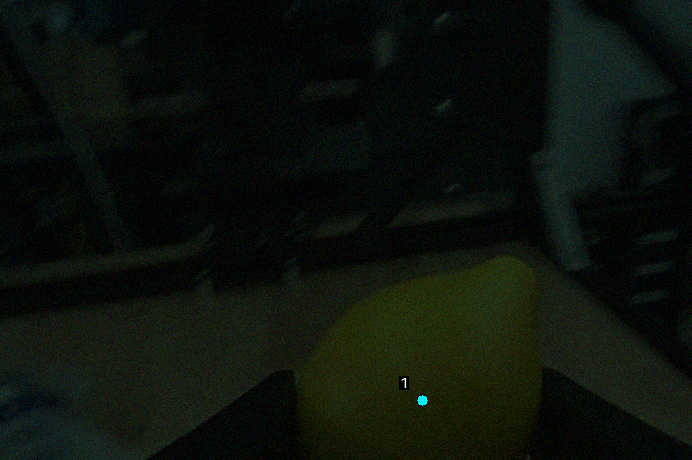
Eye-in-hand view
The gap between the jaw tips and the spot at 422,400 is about 3 cm.
